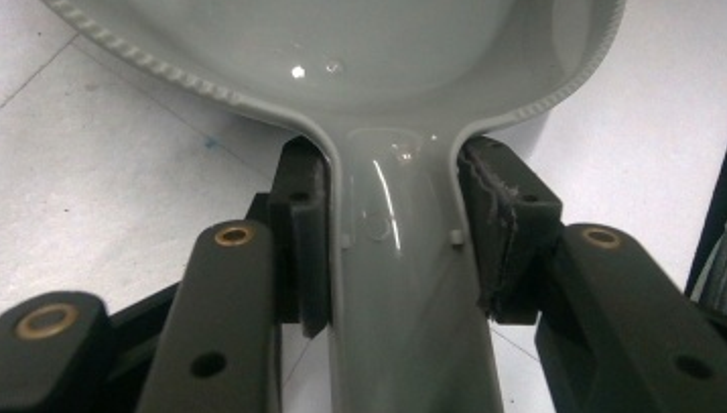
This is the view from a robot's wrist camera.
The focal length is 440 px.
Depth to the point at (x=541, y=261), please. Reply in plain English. About 0.081 m from the camera.
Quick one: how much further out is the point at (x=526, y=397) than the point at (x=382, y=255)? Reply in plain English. Estimated 0.037 m.
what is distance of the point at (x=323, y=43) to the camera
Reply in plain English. About 0.123 m from the camera.
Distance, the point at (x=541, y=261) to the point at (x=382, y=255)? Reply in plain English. 0.030 m
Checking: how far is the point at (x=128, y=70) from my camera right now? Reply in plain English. I'd estimate 0.115 m.
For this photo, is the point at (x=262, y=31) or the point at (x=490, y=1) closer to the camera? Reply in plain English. Should be the point at (x=262, y=31).
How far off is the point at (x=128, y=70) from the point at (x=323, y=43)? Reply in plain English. Around 0.052 m, point to point.
